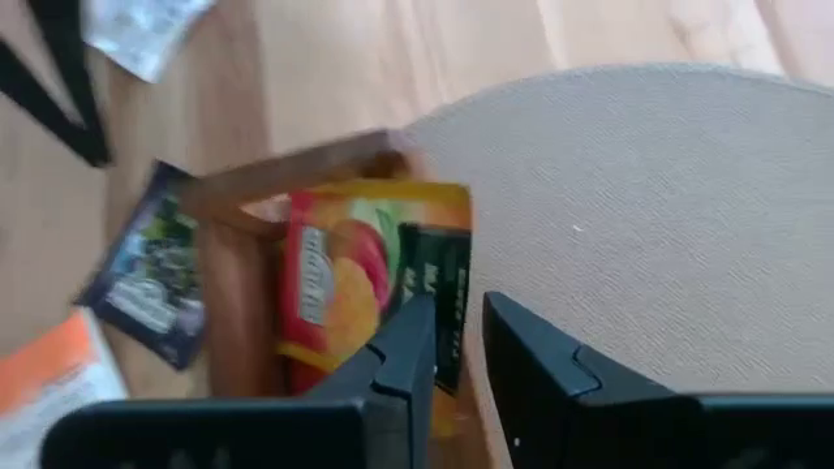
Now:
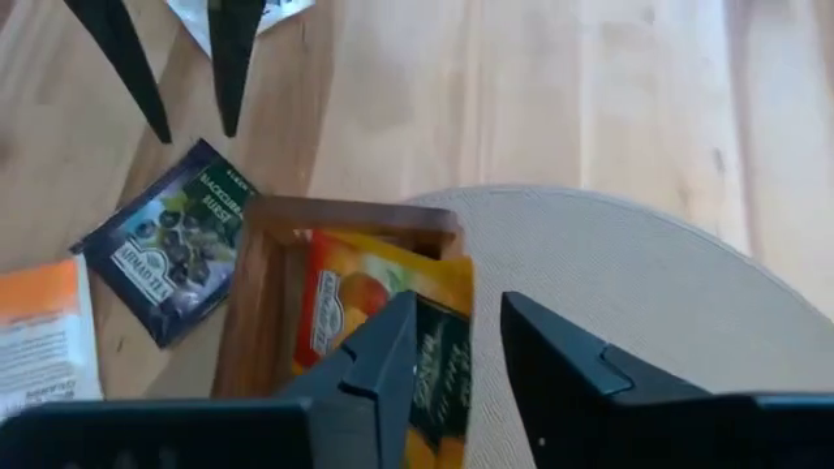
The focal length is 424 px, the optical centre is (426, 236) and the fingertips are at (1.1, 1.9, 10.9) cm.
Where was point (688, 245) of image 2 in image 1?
[702, 87]
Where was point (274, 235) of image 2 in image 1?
[229, 222]
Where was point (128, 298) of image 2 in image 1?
[138, 334]
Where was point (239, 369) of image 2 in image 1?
[230, 367]
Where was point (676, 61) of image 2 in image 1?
out of view
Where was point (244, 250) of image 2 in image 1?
[202, 248]
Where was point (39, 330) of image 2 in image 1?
[69, 387]
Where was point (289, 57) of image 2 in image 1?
[216, 49]
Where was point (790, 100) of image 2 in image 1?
out of view
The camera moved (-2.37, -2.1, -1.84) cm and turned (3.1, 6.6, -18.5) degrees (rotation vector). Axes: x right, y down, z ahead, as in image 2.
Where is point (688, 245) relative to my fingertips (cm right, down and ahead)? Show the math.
Same point in image 1: (702, 87)
Lens distortion: small
Without the rotation = (702, 87) rotated by (-3.1, -6.6, 18.5) degrees = (661, 201)
Parallax in y = 201 - 245 = -44 px
Pixels from centre = 201 - 236 = -35 px
Depth = (focal length · move down - pixels from centre · move ahead) / parallax = (424 · (-2.1) - (-35) · (-1.84)) / (-44) = (-890.4 - 64.4) / (-44) = -954.8 / (-44) = 21.7 cm
Right of the camera ≈ 13.6 cm
Down from the camera ≈ 0.5 cm
Offset = (right, down, depth) - fingertips = (13.6, 0.5, 21.7) - (1.1, 1.9, 10.9) = (12.5, -1.4, 10.8) cm
Between the fingers? no
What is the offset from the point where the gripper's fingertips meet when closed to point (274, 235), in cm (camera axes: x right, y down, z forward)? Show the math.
Same point in image 1: (229, 222)
Lens distortion: small
Without the rotation = (229, 222) rotated by (-3.1, -6.6, 18.5) degrees = (180, 171)
Parallax in x = 180 - 274 = -94 px
Pixels from centre = 180 - 426 = -246 px
Depth = (focal length · move right - pixels from centre · move ahead) / parallax = (424 · (-2.37) - (-246) · (-1.84)) / (-94) = (-1004.88 - 452.64) / (-94) = -1457.52 / (-94) = 15.5 cm
Right of the camera = (x - centre x) · depth / focal length = (274 - 426) · 15.5 / 424 = -5.6 cm
Down from the camera = (y - centre y) · depth / focal length = (235 - 236) · 15.5 / 424 = 0.0 cm
Offset = (right, down, depth) - fingertips = (-5.6, 0.0, 15.5) - (1.1, 1.9, 10.9) = (-6.7, -1.9, 4.6) cm
Between the fingers? no
